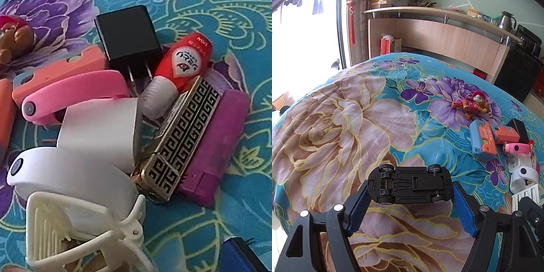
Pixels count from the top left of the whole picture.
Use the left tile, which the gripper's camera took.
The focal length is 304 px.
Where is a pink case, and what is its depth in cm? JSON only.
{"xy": [75, 99], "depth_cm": 16.3}
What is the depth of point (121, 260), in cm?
13.1
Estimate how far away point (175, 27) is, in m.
0.23
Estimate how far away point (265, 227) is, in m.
0.13
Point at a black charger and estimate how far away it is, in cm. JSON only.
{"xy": [127, 35], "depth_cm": 20.0}
